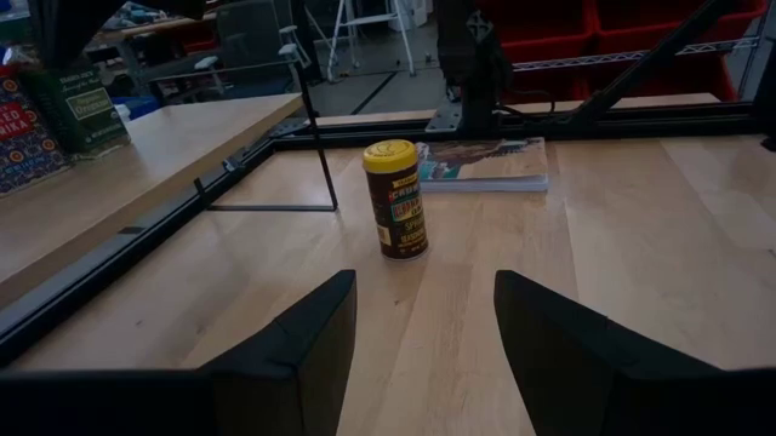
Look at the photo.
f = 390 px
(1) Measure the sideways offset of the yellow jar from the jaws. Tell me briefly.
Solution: 0.5 cm left, approximately.
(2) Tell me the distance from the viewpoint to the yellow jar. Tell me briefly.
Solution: Estimated at 35.4 cm.
